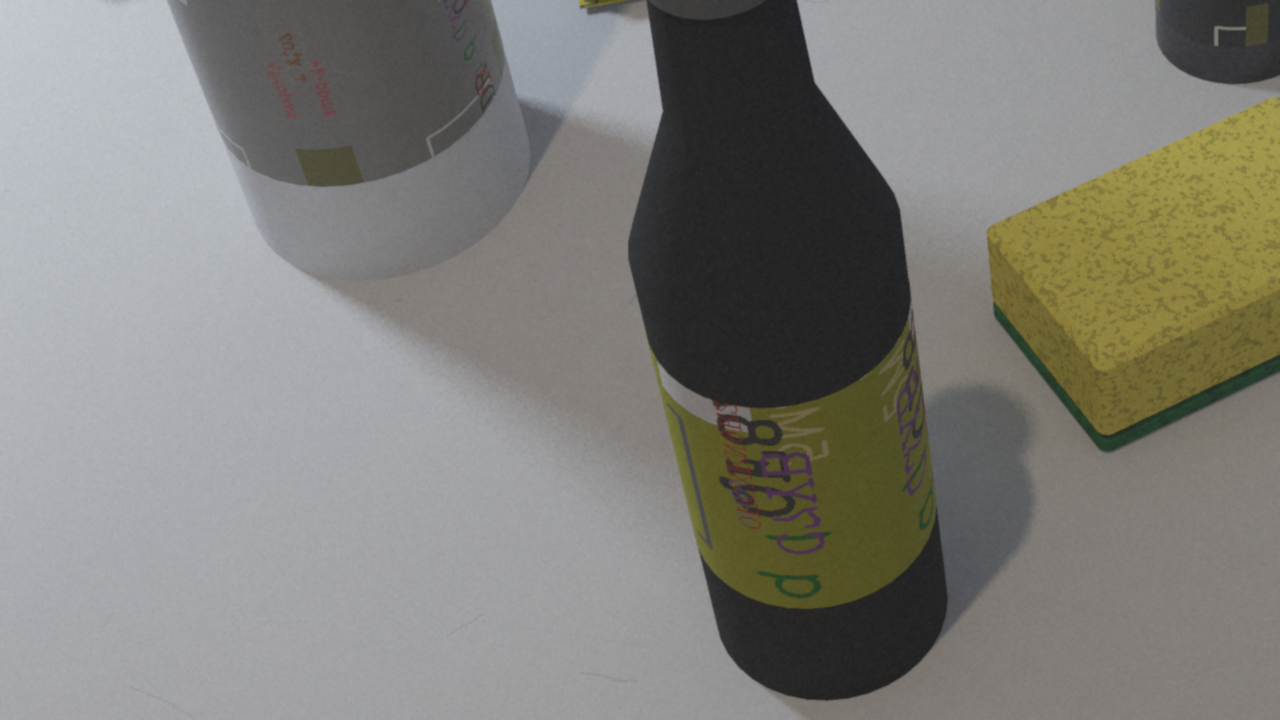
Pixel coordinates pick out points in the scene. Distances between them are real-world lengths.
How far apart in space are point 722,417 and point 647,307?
0.030 m

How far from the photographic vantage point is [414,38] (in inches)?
27.74

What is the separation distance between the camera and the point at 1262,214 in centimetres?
67.4

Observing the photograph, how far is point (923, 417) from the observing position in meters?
0.596

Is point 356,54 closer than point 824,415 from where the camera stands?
No

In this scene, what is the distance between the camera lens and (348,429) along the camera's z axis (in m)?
0.726

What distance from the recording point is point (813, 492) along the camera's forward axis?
577 mm

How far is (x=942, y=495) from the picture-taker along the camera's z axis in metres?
0.677

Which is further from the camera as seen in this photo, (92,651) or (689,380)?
(92,651)

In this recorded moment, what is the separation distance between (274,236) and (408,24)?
0.322 ft

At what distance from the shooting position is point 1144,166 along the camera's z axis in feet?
2.272

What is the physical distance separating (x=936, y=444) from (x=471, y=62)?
17.2cm

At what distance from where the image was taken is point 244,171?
75.0 cm

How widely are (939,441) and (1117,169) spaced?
0.088 metres

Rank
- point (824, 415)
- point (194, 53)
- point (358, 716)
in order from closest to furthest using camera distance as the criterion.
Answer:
point (824, 415), point (358, 716), point (194, 53)

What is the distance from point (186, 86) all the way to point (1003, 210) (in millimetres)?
273

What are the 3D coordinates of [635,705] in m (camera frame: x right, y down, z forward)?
(-0.001, 0.087, 0.649)

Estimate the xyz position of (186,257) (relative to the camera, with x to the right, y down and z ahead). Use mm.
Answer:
(-138, -31, 782)

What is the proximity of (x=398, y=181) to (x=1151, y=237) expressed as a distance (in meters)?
0.213

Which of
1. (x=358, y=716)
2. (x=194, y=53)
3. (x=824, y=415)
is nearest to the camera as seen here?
(x=824, y=415)

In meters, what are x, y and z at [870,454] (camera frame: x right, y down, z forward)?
(0.052, 0.021, 0.575)

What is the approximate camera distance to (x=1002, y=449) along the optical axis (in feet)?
2.242
